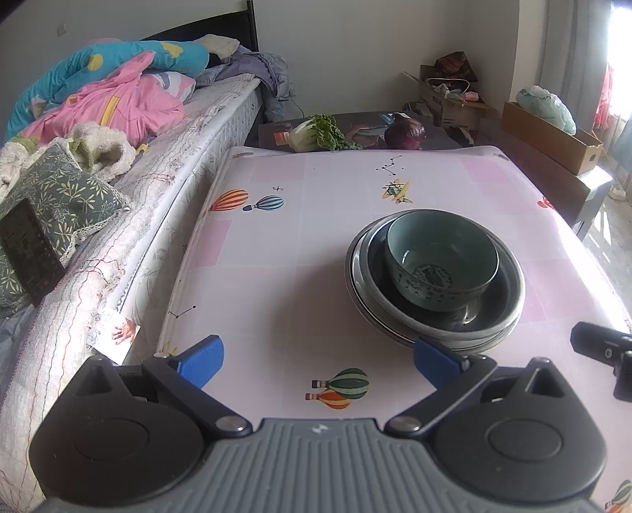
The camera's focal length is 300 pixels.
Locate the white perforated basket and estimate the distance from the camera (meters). not visible
Quick sanity check: the red cabbage more than 1.1 meters out from the camera? Yes or no? no
How far off is the leafy cabbage from whoever took this picture? about 0.624 meters
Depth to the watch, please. watch not found
